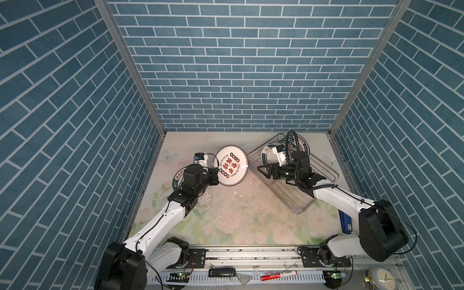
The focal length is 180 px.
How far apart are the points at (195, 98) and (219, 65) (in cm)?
25.6
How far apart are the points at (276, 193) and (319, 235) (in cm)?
26.2
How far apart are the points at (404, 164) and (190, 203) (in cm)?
85.2
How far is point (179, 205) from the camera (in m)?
0.569
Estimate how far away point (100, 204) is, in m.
0.711
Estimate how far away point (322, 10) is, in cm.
73.8
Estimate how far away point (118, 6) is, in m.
0.727
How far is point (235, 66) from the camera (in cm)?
91.3
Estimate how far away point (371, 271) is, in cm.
69.6
